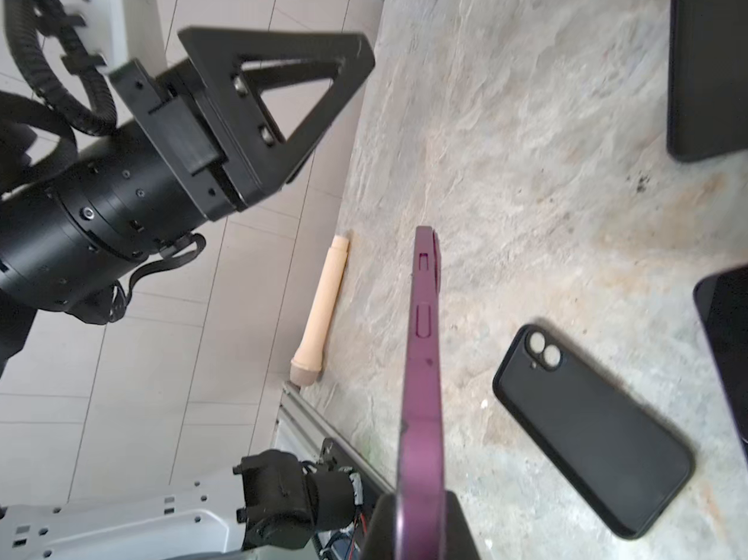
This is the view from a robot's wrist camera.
(1) would the black phone case at (620, 458) be more than 11 cm across
Solution: No
(2) Which is nearer to us in this shot, the black phone case at (620, 458) or the purple phone?
Solution: purple phone
